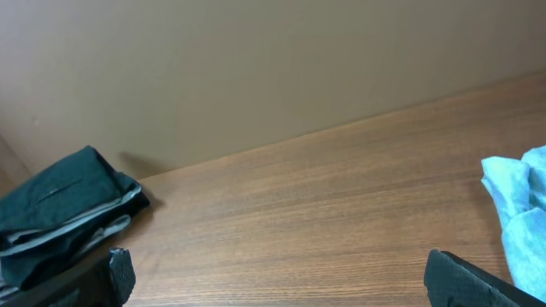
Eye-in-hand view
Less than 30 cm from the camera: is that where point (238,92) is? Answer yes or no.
no

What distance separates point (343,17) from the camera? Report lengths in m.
0.513 m

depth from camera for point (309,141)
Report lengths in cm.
61.9 cm

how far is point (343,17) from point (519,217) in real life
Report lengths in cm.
38.4 cm

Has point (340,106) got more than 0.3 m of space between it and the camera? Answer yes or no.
yes

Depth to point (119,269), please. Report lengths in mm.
90 mm

